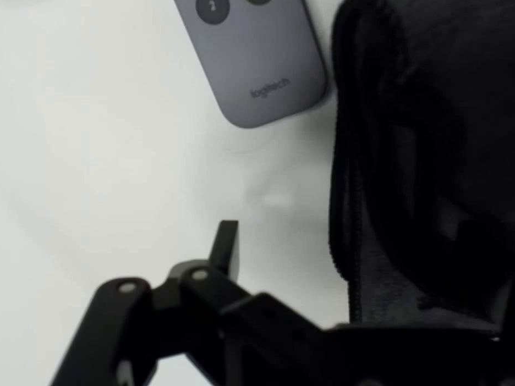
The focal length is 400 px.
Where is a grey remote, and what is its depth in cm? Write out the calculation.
Position in the image: (266, 61)
Edges: (201, 63), (313, 25)
Size in pixels = √((313 − 201)² + (63 − 25)²) = 118 px
Real size ≈ 4.8 cm
Distance = focal length × real size / size in pixels = 400 × 4.8 / 118 = 16.3 cm
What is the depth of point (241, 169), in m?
0.189
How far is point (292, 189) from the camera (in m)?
0.190
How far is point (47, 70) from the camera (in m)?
0.181
